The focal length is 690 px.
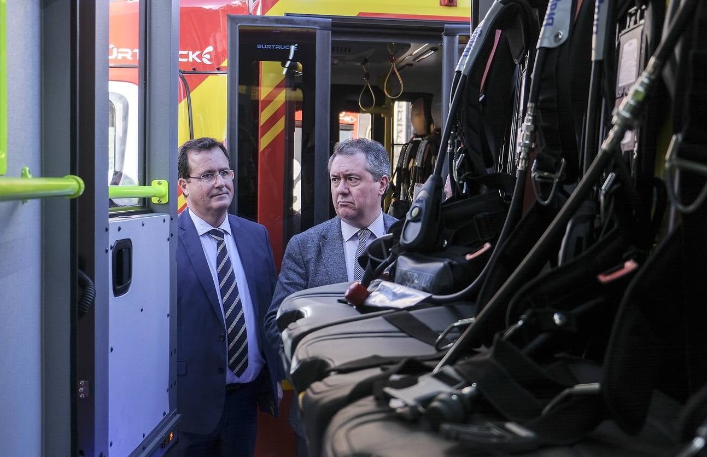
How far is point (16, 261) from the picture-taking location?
145 centimetres

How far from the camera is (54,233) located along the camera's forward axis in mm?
1574

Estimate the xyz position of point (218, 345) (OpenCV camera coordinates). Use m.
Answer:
(-0.56, 0.49, 2.90)

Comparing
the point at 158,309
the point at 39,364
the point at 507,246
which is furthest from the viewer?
the point at 158,309

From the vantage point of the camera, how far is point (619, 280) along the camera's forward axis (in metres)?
0.82

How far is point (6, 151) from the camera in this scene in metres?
1.36

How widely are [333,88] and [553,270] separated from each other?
5.55 meters

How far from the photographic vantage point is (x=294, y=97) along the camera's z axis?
12.8 ft

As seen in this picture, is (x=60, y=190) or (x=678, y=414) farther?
(x=60, y=190)

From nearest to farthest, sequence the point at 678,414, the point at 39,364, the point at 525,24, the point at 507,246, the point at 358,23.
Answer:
the point at 678,414 → the point at 507,246 → the point at 525,24 → the point at 39,364 → the point at 358,23

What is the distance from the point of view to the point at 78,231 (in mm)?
1742

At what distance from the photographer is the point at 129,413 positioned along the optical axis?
217cm

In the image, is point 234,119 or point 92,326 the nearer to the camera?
point 92,326

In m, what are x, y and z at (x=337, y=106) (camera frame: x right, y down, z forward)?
(-0.15, -1.12, 6.32)

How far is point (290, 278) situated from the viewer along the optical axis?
2865 mm

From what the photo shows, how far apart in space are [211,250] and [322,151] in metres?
1.03

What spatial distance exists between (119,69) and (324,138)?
1268 millimetres

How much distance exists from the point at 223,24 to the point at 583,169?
381 centimetres

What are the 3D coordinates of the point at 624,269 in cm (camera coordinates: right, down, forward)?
(32, 5, 81)

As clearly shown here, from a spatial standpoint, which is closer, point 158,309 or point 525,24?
point 525,24

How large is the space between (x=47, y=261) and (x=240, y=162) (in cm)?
244

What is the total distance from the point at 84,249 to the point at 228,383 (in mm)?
1378

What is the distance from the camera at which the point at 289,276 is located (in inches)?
113
